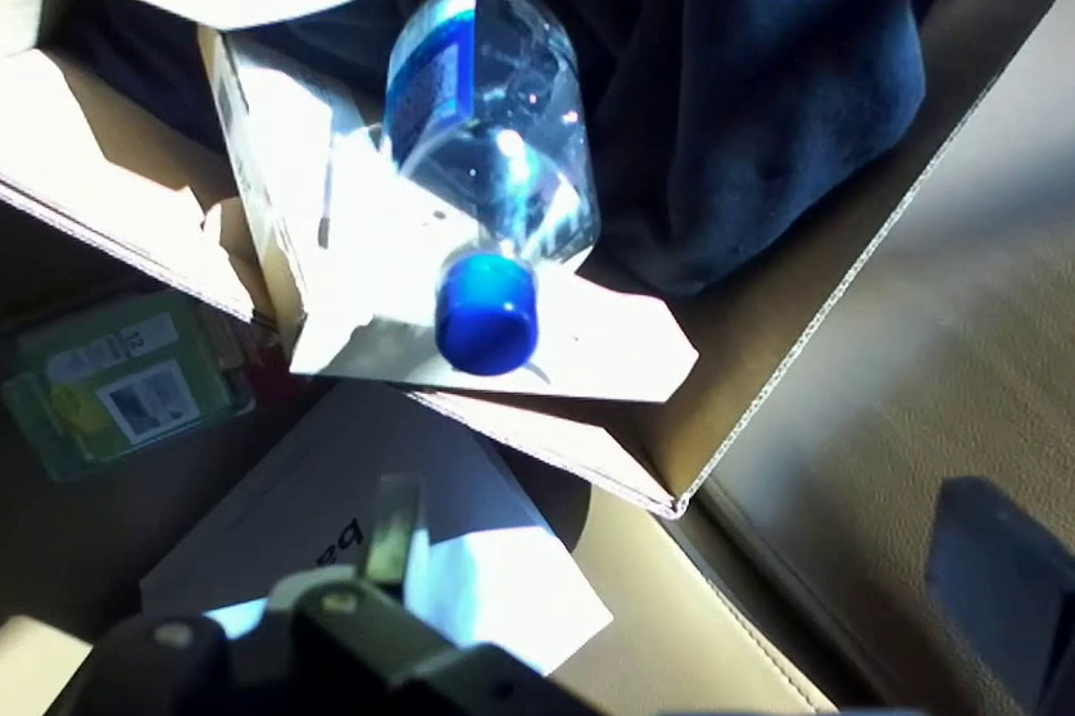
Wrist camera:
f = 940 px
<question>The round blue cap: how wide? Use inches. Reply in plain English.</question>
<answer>I'd put it at 1.1 inches.</answer>
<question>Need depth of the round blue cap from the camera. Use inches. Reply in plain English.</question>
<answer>I'd estimate 10.1 inches.</answer>
